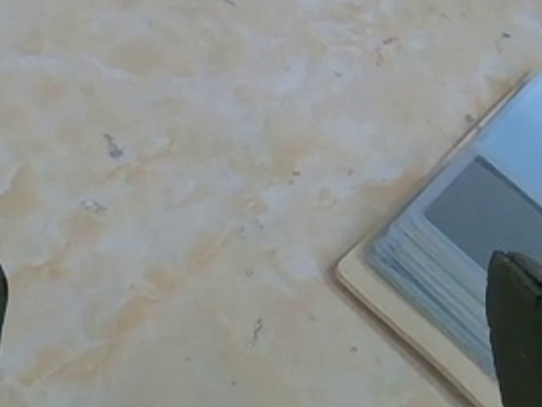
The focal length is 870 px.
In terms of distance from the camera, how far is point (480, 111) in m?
0.370

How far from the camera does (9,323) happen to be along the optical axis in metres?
0.263

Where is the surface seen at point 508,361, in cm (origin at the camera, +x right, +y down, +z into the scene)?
(3.7, 2.4, 13.8)

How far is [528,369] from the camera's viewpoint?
0.129 metres

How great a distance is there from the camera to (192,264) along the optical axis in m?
0.292

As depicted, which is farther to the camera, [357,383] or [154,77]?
[154,77]

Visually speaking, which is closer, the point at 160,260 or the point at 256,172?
the point at 160,260

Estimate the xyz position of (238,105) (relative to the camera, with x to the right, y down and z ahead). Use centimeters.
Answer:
(-1.3, -3.8, 33.3)

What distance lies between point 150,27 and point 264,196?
8.4 cm

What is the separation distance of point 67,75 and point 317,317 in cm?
12.6

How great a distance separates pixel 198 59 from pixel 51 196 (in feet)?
0.283

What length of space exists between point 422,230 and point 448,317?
3.0cm

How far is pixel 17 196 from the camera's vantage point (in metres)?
0.286

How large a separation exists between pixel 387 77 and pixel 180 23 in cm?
8.9

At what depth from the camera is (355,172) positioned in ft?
1.094

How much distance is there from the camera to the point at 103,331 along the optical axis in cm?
27.1

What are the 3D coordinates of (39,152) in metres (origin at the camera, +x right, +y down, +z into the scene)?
(-0.080, -0.018, 0.297)

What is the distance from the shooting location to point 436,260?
29.8 centimetres

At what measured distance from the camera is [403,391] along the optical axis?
29.2 cm

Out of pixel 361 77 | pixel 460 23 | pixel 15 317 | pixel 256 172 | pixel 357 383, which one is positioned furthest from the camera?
pixel 460 23

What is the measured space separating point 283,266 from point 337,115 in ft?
0.243

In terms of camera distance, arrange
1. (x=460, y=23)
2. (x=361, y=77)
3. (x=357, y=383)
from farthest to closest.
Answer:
(x=460, y=23) > (x=361, y=77) > (x=357, y=383)
